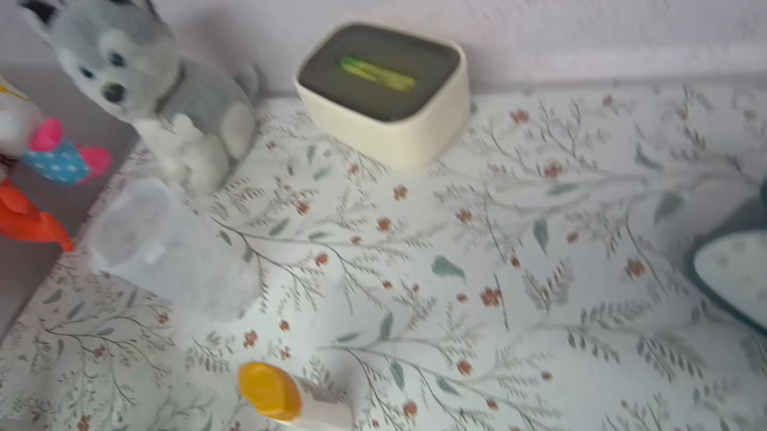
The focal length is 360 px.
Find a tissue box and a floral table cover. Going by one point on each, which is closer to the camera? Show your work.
Tissue box: at (381, 82), depth ≈ 38.0 cm
Floral table cover: at (477, 297), depth ≈ 31.1 cm
Compare the depths: 31.1 < 38.0
Closer to the camera: floral table cover
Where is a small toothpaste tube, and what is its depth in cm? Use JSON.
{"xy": [279, 395], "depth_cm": 20.2}
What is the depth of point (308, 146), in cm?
47.3
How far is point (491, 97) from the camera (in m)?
0.41
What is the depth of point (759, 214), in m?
0.21
